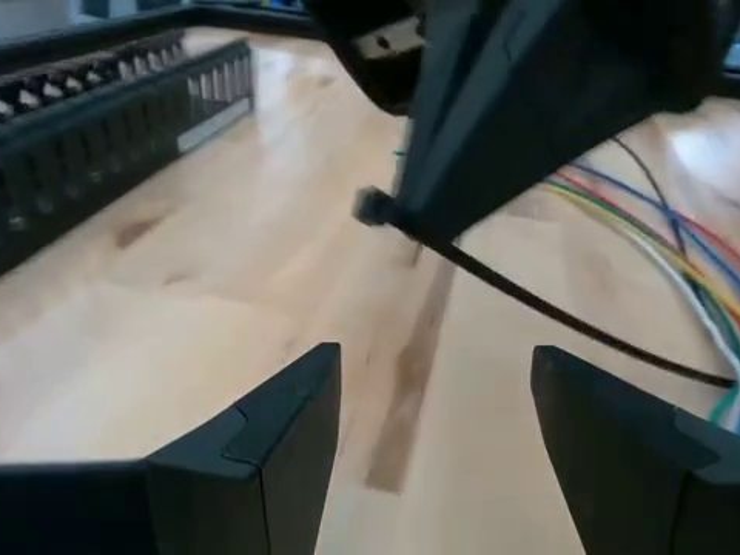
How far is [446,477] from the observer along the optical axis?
0.415ft

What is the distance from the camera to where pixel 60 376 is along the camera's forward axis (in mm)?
149

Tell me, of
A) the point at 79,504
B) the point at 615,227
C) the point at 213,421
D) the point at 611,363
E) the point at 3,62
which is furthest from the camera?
the point at 3,62

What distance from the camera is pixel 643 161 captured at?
336mm

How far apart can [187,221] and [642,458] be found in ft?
0.69

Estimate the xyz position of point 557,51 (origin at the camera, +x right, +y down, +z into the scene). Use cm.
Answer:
(4.2, -5.0, 10.8)

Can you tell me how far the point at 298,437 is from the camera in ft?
0.23

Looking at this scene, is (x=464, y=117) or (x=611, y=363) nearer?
(x=464, y=117)

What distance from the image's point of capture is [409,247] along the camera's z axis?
225 millimetres

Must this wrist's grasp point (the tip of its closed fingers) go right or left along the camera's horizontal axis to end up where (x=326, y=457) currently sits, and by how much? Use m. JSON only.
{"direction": "left", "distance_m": 0.024}

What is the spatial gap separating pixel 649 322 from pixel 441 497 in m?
0.12

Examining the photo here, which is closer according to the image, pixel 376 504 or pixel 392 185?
pixel 376 504

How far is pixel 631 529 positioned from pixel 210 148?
29.2cm

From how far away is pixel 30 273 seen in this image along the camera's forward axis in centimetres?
19.0

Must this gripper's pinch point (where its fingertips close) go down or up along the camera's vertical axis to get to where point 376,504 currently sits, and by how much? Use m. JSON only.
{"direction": "down", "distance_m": 0.035}

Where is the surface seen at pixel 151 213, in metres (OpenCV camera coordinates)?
(-0.100, -0.029, 0.235)

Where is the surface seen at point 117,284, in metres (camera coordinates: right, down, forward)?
(-0.092, 0.003, 0.188)

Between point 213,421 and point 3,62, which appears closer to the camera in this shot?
point 213,421

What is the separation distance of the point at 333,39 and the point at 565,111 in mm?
112

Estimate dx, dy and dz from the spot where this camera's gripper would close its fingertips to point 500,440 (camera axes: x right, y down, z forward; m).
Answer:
(0.020, 0.026, 0.029)

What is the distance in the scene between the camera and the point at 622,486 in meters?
0.07

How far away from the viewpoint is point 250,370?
0.15 meters

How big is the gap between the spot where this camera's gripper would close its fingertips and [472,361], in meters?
0.06

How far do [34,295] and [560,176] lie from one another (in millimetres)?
274

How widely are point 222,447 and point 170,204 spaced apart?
204 millimetres

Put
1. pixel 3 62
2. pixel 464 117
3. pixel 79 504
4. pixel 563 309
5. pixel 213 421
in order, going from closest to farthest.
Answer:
pixel 79 504 → pixel 213 421 → pixel 464 117 → pixel 563 309 → pixel 3 62

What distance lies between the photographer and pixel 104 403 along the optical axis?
14.1 centimetres
